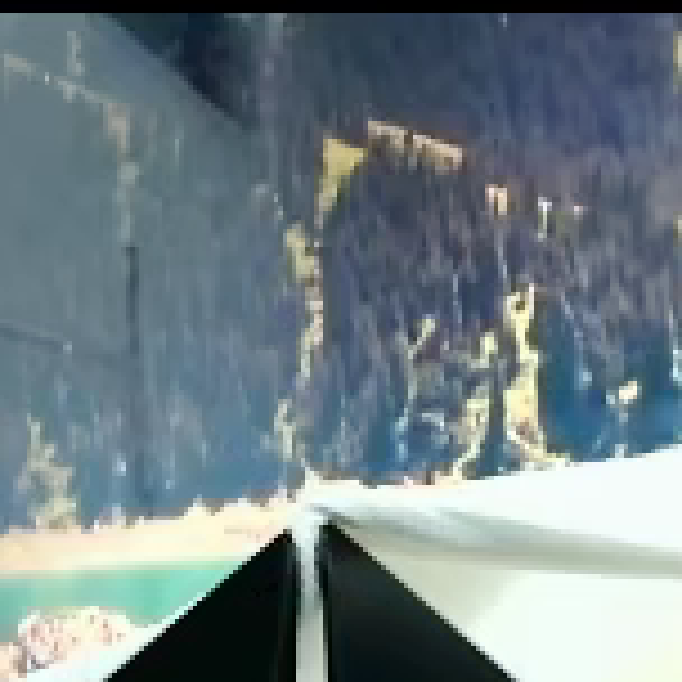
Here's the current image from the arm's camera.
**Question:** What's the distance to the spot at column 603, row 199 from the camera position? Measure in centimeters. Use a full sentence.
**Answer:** Along the camera's viewing axis, the spot at column 603, row 199 is 38.3 cm out.

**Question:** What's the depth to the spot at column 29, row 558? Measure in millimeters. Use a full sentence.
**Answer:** Relative to the camera, the spot at column 29, row 558 sits at a depth of 441 mm.

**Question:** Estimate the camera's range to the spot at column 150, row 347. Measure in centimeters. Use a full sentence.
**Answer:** The depth of the spot at column 150, row 347 is 44.5 cm.

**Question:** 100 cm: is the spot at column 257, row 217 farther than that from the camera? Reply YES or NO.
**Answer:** NO

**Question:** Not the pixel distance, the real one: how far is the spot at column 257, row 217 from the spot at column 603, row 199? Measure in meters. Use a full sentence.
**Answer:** The segment joining the spot at column 257, row 217 and the spot at column 603, row 199 has a length of 0.134 m.

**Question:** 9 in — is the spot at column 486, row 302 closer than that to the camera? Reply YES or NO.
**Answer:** NO

